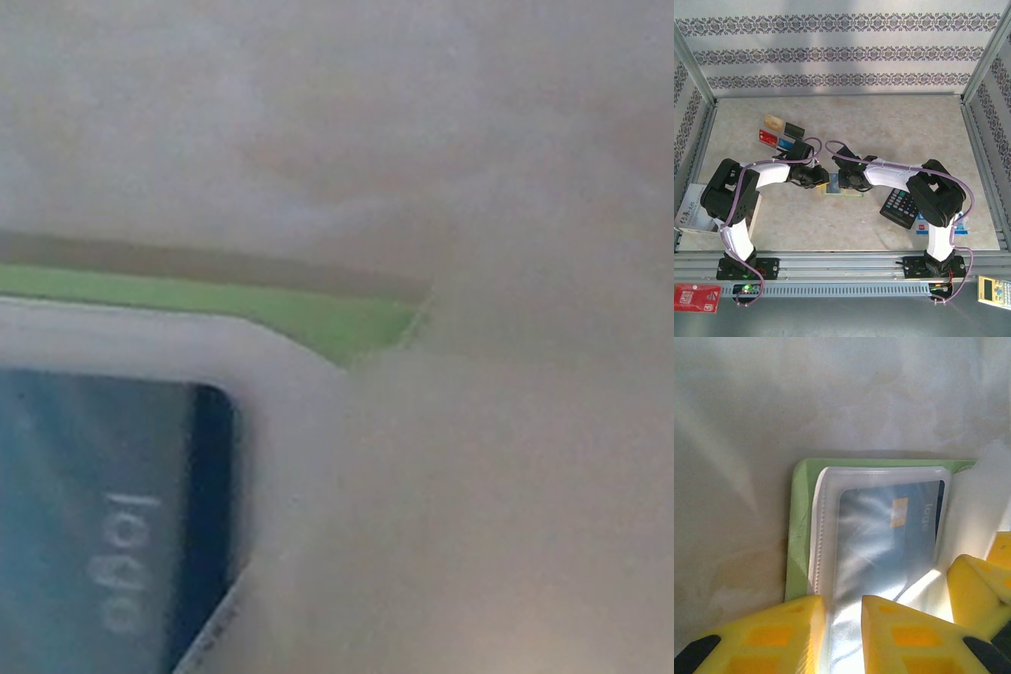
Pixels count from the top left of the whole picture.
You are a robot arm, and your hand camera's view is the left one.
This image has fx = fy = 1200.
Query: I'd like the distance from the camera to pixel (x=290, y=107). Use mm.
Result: Depth: 103 mm.
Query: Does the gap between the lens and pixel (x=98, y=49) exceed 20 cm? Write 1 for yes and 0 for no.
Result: 0
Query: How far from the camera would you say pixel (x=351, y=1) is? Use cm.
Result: Close to 10.2 cm.
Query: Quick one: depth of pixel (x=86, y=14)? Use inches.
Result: Depth: 4.3 in.
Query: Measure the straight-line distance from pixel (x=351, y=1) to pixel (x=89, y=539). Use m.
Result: Looks like 0.049 m.
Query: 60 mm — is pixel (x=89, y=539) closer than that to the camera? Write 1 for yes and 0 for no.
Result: 0
